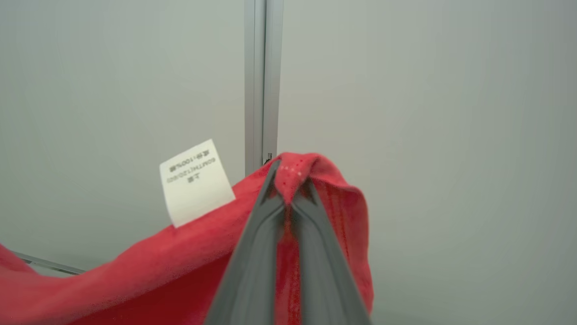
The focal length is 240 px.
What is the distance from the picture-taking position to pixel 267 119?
0.487 meters

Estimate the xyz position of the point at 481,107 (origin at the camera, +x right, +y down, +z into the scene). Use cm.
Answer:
(34.5, -9.8, 41.6)

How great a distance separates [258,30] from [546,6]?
48.4cm

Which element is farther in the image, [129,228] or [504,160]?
[129,228]

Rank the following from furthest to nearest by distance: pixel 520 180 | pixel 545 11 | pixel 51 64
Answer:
1. pixel 51 64
2. pixel 520 180
3. pixel 545 11

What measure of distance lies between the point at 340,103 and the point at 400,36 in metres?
0.149

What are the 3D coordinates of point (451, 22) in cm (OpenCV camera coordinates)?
(27.4, -23.4, 38.5)

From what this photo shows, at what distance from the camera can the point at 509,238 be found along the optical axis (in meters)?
0.477

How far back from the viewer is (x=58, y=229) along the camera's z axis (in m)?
0.680

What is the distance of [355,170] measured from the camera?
1.602ft

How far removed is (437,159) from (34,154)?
96.9 centimetres

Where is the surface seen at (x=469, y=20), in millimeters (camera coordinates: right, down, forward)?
(301, -237, 379)

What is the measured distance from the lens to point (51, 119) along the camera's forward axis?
569 mm

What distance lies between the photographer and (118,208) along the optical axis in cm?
61.6

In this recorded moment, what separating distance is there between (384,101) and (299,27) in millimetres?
206

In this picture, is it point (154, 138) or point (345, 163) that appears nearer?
point (345, 163)

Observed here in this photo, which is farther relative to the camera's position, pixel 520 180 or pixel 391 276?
pixel 391 276

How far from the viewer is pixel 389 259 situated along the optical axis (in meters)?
0.537

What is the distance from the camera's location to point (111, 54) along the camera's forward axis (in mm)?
496

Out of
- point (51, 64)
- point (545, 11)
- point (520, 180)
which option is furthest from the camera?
point (51, 64)

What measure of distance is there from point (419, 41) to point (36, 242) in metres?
1.151

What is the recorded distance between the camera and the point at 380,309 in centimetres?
56.3

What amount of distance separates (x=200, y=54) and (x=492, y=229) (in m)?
0.687
